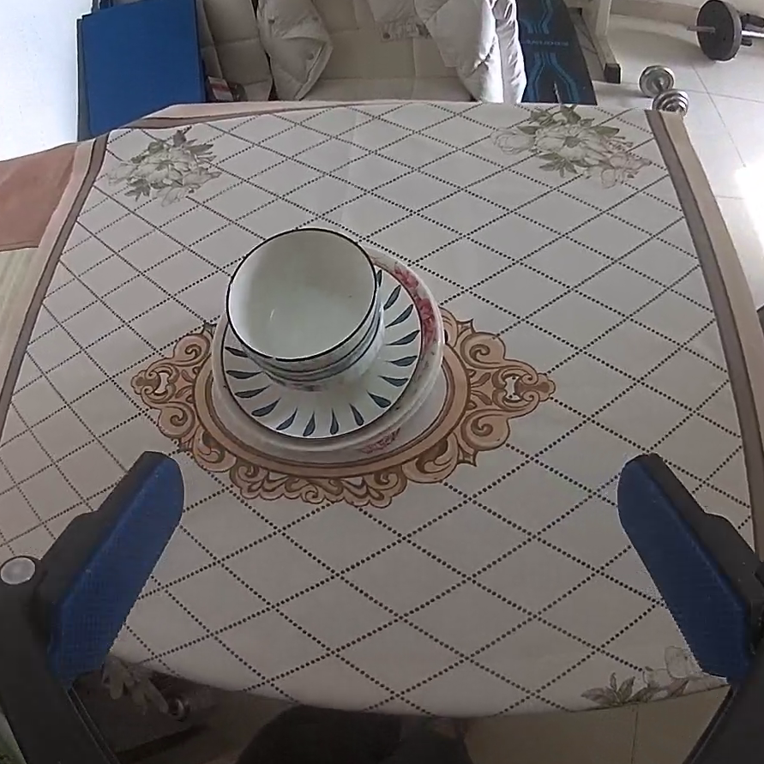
A grasp on the smaller white bowl at (304, 294) requires a jaw opening of about 11 centimetres.
The estimated depth of the smaller white bowl at (304, 294) from the camera is 39 centimetres.
